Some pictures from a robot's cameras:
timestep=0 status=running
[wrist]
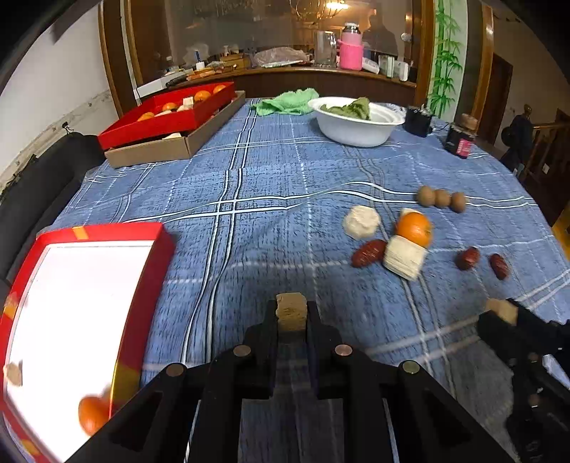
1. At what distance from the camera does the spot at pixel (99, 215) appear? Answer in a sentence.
The photo places the spot at pixel (99, 215) at a depth of 218 mm.
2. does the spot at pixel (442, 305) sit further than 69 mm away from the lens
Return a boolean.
True
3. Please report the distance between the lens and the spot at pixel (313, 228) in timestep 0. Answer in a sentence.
Looking through the camera, the spot at pixel (313, 228) in timestep 0 is about 180 mm away.
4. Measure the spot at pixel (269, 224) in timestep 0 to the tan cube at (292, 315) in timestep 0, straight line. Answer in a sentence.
The distance from the spot at pixel (269, 224) in timestep 0 to the tan cube at (292, 315) in timestep 0 is 98 mm.
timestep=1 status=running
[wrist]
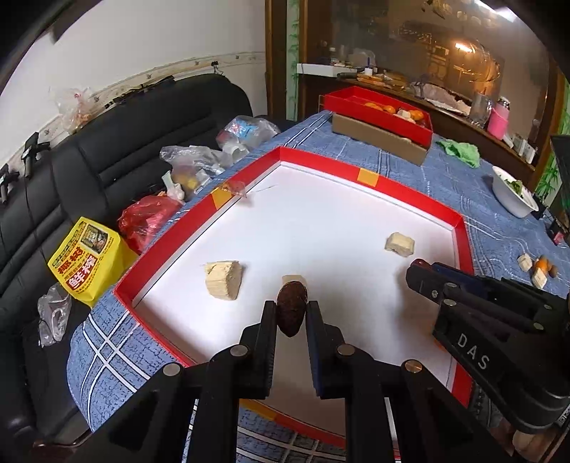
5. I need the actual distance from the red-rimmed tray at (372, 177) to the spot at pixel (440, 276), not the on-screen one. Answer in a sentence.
From the red-rimmed tray at (372, 177) to the spot at pixel (440, 276) it is 168 mm.
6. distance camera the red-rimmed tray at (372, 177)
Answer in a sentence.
The distance from the camera to the red-rimmed tray at (372, 177) is 245 mm.
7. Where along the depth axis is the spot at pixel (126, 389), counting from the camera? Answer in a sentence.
The distance between the lens and the spot at pixel (126, 389) is 102 mm.
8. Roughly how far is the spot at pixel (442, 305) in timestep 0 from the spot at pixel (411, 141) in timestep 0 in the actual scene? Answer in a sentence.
The Euclidean distance from the spot at pixel (442, 305) in timestep 0 to the spot at pixel (411, 141) in timestep 0 measures 324 mm.
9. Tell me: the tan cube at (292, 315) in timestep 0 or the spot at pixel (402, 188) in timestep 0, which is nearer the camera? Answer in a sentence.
Out of the tan cube at (292, 315) in timestep 0 and the spot at pixel (402, 188) in timestep 0, closest to the camera is the tan cube at (292, 315) in timestep 0.
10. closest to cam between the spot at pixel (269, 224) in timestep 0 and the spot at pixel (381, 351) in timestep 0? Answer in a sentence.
For the spot at pixel (269, 224) in timestep 0 versus the spot at pixel (381, 351) in timestep 0, closer to the camera is the spot at pixel (381, 351) in timestep 0.
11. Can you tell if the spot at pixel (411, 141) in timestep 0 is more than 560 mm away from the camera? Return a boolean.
False
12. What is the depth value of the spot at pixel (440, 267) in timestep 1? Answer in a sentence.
The estimated depth of the spot at pixel (440, 267) in timestep 1 from the camera is 140 mm.
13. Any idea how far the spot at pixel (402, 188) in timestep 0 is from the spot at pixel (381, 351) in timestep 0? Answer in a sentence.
Taking depth into account, the spot at pixel (402, 188) in timestep 0 and the spot at pixel (381, 351) in timestep 0 are 185 mm apart.
